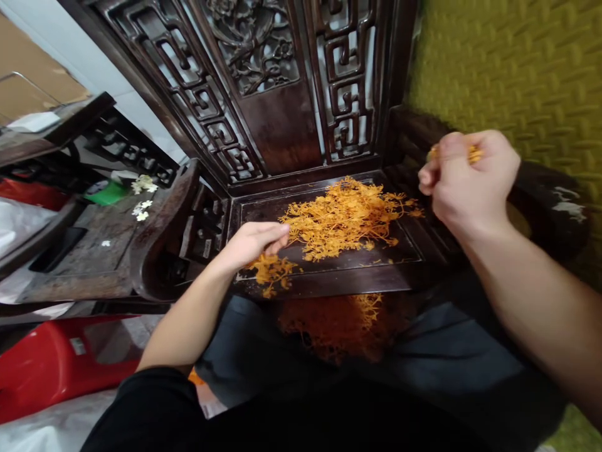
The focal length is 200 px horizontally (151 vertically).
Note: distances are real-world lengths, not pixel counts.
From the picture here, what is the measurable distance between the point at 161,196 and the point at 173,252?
21.7cm

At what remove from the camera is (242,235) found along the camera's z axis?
0.277 metres

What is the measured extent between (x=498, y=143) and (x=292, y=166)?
47.9cm

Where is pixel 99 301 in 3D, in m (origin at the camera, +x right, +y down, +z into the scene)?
(-0.645, 0.319, 0.561)

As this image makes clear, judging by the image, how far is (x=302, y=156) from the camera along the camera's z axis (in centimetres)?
59.4

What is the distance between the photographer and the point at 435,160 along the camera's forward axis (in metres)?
0.238

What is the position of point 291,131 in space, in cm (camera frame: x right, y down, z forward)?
(-2.7, -33.1, 52.5)

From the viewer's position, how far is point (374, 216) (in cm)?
51.9

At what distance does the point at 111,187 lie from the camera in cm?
55.6

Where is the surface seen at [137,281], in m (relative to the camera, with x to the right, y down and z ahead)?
(-0.282, 0.127, 0.309)

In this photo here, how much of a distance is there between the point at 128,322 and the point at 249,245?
1.154m

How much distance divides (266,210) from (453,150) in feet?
1.736

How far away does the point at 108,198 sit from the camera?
56.7 cm

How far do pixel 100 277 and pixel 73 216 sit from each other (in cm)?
36.6

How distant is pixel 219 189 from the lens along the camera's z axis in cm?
67.8

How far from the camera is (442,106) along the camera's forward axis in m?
0.445

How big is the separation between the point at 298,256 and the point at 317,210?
17.1 cm

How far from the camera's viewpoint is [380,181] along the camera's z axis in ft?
2.186
